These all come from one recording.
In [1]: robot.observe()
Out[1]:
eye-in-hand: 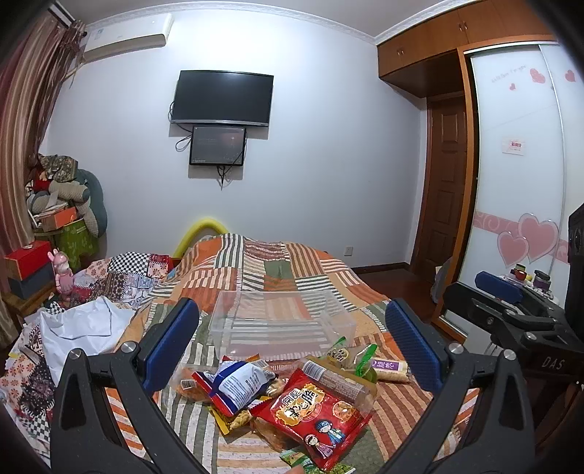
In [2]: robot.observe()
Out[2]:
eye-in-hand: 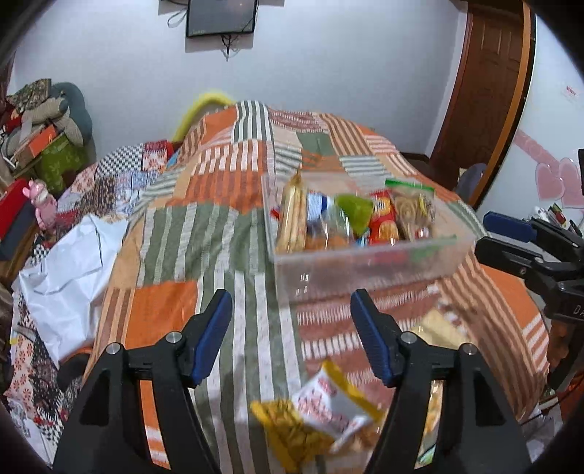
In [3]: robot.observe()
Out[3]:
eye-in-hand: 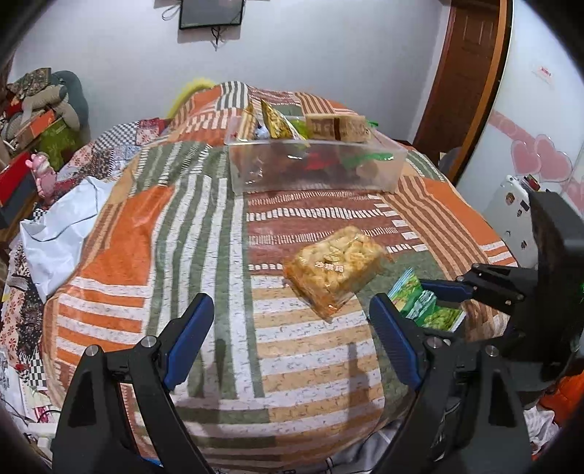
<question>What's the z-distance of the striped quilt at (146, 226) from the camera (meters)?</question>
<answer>0.22</answer>
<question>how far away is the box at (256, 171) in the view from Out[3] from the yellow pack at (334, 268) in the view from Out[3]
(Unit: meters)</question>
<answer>0.17</answer>
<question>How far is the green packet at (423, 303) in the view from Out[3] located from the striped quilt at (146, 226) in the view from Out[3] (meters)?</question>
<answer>0.28</answer>
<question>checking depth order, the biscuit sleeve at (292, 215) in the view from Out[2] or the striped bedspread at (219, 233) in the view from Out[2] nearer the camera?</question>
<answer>biscuit sleeve</answer>
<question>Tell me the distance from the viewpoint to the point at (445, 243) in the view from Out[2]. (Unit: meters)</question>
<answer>0.20</answer>
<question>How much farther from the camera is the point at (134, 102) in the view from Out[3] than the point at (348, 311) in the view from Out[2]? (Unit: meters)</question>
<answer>0.81</answer>
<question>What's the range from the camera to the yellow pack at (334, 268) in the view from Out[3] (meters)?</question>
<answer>0.16</answer>
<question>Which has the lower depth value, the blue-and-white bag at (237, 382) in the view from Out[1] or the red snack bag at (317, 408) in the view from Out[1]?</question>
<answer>red snack bag</answer>
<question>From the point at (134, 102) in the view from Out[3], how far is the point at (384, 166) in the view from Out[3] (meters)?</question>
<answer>1.63</answer>
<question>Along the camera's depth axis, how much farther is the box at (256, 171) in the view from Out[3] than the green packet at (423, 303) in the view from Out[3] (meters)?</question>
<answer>0.13</answer>
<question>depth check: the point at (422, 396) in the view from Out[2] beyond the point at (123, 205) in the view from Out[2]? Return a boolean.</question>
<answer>false</answer>
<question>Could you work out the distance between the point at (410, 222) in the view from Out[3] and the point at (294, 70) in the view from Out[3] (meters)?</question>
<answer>1.57</answer>
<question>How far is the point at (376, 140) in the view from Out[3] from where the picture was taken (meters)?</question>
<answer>0.31</answer>
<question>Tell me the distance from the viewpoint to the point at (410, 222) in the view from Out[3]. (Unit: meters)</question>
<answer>0.27</answer>
